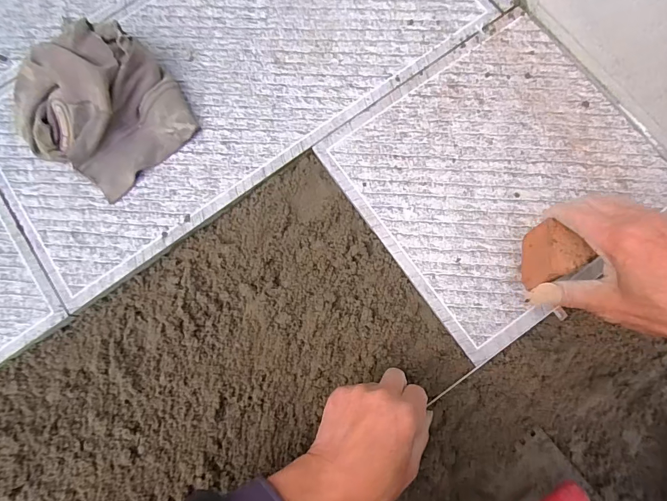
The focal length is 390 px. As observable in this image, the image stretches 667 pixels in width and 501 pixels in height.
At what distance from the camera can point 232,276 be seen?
457 millimetres

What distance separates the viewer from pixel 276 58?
502 millimetres

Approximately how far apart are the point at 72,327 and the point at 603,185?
0.608 m

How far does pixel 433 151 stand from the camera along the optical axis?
441 millimetres

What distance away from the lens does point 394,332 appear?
40.3cm

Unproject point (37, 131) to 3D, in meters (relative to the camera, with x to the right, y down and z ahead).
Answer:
(-0.318, -0.127, 0.481)

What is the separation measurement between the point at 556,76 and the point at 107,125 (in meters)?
0.510

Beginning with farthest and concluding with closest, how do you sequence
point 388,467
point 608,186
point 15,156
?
point 15,156 → point 608,186 → point 388,467

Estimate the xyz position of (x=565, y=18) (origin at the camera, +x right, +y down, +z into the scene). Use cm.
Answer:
(25.4, -25.0, 42.1)

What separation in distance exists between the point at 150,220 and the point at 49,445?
0.261 metres

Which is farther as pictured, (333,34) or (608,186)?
(333,34)

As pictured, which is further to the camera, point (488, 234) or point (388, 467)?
point (488, 234)

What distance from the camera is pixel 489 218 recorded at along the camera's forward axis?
412 mm

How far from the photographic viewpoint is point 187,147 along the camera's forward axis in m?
0.492

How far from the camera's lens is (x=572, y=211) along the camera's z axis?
0.310 m

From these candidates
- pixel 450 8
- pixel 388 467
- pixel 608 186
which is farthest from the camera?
pixel 450 8

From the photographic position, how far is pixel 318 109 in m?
0.477

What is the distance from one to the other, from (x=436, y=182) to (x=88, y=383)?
17.41 inches

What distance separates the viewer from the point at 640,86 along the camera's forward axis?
38.4 cm

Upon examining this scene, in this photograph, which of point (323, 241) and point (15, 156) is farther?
point (15, 156)

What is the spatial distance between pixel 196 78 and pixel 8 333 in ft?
1.176

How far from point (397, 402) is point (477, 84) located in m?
0.361

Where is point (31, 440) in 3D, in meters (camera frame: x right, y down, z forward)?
(-0.317, 0.203, 0.445)
